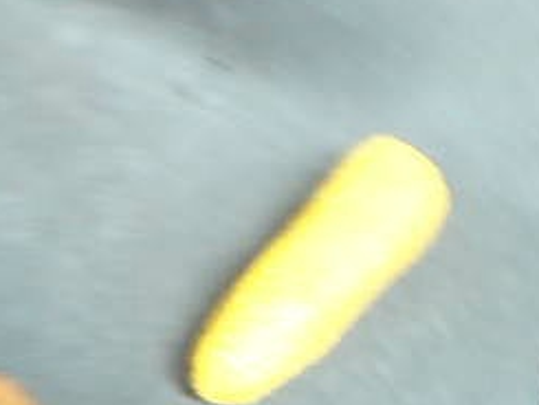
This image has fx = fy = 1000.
the yellow corn cob at (368, 223) width estimate: 4.3 cm
the yellow corn cob at (368, 223) distance from lens: 38.3 cm
